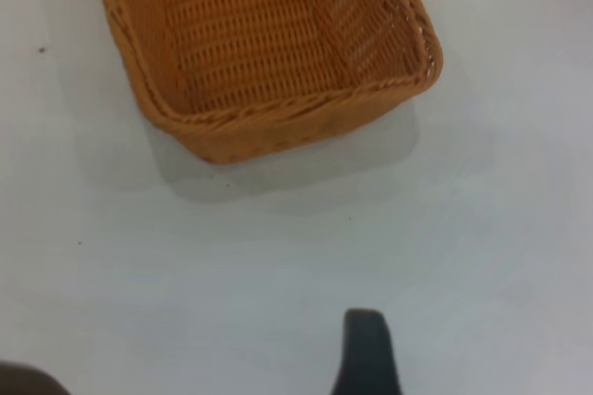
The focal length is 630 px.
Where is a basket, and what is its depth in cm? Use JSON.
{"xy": [257, 47], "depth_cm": 51.1}
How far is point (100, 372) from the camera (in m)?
0.40
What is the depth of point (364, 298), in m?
0.43
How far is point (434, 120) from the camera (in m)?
0.50
